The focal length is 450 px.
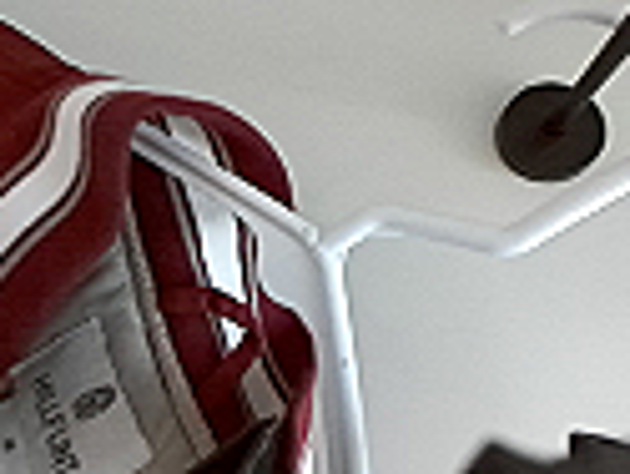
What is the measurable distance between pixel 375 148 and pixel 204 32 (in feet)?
0.353

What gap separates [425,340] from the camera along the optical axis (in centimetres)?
20.3

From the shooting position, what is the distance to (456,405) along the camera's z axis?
0.647 ft

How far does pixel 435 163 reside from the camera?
216 mm

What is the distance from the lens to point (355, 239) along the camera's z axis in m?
0.211

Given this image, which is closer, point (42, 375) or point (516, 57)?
point (42, 375)

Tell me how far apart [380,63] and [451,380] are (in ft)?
0.514

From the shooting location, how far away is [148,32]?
0.788 feet

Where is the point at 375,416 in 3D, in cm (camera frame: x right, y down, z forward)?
(2.7, 8.1, 20.0)

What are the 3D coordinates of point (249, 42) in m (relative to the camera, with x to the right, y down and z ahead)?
(-0.033, -0.099, 0.235)

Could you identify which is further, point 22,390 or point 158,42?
point 158,42

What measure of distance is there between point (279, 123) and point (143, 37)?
8.6 cm

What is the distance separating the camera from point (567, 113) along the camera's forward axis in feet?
0.627

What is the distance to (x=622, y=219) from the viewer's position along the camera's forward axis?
7.98 inches

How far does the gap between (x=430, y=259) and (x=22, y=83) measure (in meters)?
0.176

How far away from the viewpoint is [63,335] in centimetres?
15.9

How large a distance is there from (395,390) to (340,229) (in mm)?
78

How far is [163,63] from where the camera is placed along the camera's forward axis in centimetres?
23.7

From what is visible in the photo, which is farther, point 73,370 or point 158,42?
point 158,42

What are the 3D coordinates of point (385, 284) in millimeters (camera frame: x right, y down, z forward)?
(33, 22, 209)
